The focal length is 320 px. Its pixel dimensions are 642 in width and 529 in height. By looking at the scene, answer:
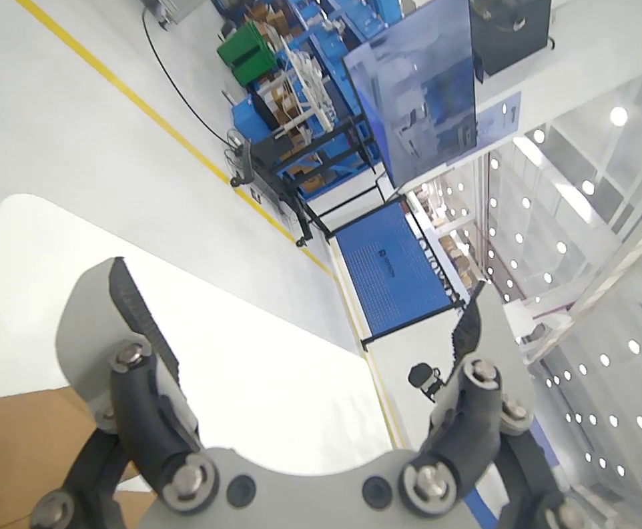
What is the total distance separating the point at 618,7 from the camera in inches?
104.99

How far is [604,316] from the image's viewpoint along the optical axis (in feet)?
16.47

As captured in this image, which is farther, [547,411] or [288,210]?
[547,411]

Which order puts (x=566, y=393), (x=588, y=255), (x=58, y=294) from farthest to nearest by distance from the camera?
1. (x=566, y=393)
2. (x=588, y=255)
3. (x=58, y=294)

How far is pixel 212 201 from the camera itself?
6.217 ft

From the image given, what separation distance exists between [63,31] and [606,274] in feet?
20.30

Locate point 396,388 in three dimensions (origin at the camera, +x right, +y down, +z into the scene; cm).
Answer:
(78.9, 130.7, 334.7)

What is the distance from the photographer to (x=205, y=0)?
93.66 inches

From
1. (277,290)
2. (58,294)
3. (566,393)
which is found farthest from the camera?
(566,393)

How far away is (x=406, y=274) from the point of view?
3.75 metres

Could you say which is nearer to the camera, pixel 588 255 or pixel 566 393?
pixel 588 255

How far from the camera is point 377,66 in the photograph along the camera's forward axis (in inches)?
77.46

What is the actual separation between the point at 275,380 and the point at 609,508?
757.8 cm

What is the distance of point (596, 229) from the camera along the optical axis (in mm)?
4611

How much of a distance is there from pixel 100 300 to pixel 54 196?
1176mm

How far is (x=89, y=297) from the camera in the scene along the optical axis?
8.5 centimetres

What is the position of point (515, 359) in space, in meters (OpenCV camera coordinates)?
(0.055, 0.027, 0.089)

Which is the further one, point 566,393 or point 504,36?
point 566,393

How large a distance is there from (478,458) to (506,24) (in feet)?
12.01

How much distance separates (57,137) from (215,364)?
117.6 cm

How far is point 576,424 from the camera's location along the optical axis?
5807 millimetres

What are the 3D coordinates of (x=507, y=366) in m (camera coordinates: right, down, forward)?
(0.051, 0.028, 0.087)

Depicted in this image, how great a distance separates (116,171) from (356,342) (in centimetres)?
282.3
